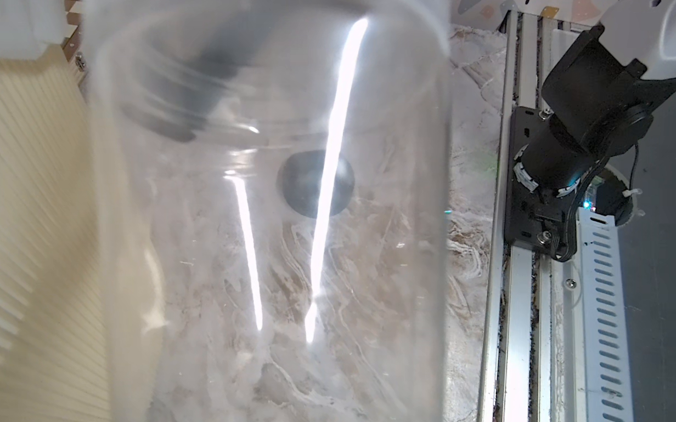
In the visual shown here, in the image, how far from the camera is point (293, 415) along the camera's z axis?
10.29 inches

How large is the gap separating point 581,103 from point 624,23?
0.058 metres

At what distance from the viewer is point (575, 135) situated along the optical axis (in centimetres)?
39.6

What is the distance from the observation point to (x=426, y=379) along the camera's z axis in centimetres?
33.4

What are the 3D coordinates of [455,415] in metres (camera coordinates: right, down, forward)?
(0.103, 0.173, 0.330)

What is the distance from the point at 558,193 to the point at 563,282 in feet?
0.319

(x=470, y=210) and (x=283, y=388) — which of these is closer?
(x=283, y=388)

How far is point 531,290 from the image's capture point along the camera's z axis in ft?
1.359

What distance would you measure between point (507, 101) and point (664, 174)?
0.657 ft

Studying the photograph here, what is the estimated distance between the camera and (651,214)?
0.492 metres

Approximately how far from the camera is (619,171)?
1.713 feet

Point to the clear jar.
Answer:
(270,295)

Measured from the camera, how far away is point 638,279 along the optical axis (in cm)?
43.6

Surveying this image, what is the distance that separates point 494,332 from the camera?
1.243ft

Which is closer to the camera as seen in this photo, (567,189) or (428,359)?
(428,359)

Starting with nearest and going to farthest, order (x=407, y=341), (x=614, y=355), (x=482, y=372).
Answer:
(x=407, y=341) → (x=482, y=372) → (x=614, y=355)

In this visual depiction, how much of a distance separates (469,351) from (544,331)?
0.264ft

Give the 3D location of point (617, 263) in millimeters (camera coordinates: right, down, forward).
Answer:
(295, 57, 444)
